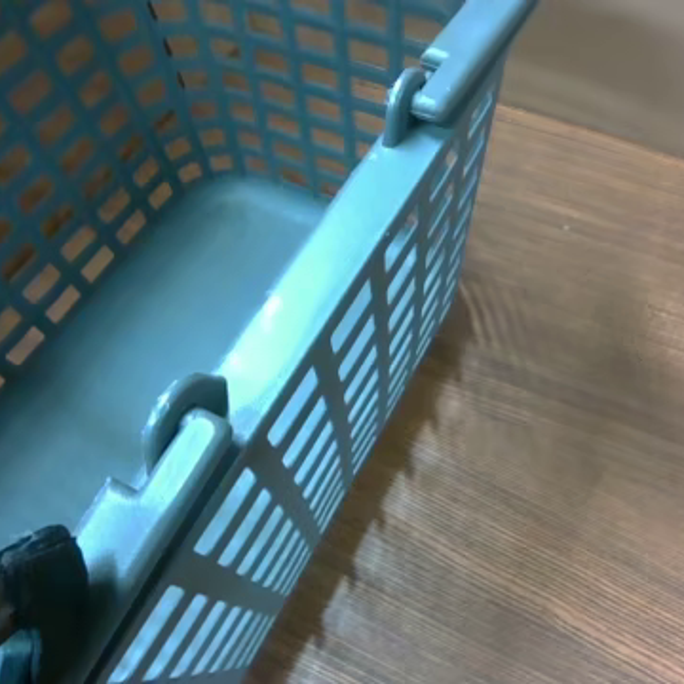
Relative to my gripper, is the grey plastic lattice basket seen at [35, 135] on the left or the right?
Left.

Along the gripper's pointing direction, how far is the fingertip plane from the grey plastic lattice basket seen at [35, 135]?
295 millimeters.

